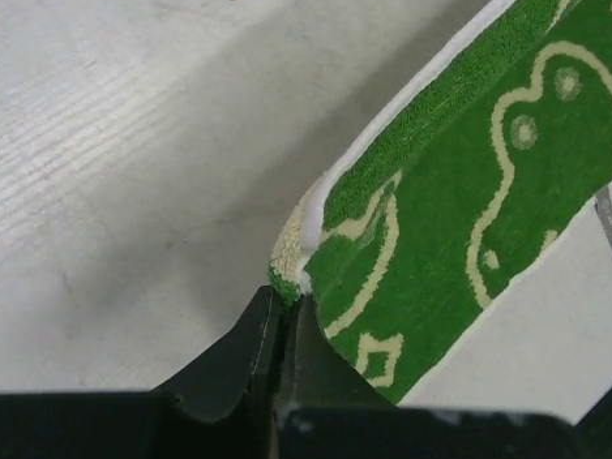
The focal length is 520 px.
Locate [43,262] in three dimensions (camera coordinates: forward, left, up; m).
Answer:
(0.223, 0.115, -0.015)

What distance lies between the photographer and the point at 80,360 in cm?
23.1

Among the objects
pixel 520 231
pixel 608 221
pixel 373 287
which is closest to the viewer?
pixel 373 287

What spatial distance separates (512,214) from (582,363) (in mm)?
130

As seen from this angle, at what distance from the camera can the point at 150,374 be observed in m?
0.243

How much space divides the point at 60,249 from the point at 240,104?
10.6 cm

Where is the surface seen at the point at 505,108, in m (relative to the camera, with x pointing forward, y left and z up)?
(0.283, -0.110, 0.066)

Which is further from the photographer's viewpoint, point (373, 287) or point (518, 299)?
point (518, 299)

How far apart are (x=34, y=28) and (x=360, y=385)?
21.0 centimetres

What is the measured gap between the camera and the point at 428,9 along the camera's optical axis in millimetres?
278

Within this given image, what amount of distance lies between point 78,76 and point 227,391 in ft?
0.627

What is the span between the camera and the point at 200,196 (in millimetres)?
244

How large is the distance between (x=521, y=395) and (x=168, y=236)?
247 millimetres

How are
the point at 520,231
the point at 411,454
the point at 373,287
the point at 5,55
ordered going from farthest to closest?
the point at 520,231 > the point at 373,287 > the point at 5,55 > the point at 411,454

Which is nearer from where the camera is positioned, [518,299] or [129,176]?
[129,176]

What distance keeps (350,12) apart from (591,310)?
25.2 centimetres

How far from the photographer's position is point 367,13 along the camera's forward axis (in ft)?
0.872

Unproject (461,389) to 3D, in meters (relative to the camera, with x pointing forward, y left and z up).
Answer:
(0.311, -0.095, -0.098)

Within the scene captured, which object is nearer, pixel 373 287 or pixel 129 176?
pixel 129 176

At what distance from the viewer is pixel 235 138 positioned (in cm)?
24.8

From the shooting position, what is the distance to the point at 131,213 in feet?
0.766

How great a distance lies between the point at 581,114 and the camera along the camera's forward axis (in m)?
0.308

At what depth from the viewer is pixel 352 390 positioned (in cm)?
7.8
